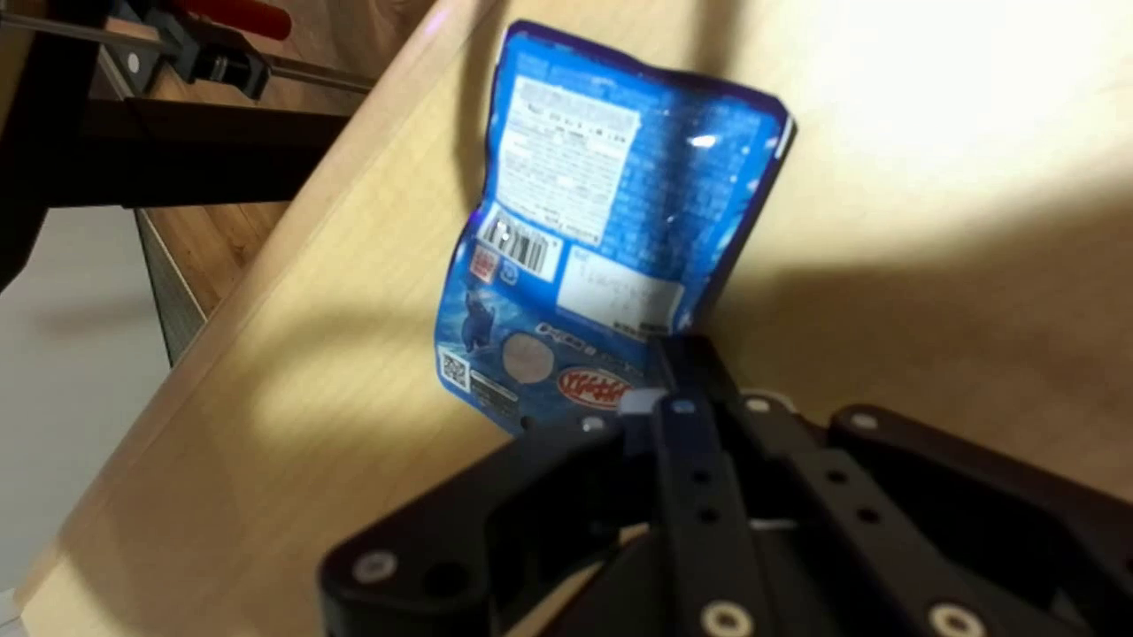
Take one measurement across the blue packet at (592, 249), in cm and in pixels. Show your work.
True size ~ 7.7 cm
Edge pixels: (472, 212), (720, 288)
Size in pixels = sqrt((720 - 472)**2 + (288 - 212)**2) = 259 px
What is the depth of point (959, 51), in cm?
14.1
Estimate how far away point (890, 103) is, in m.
0.15
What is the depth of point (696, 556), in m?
0.08
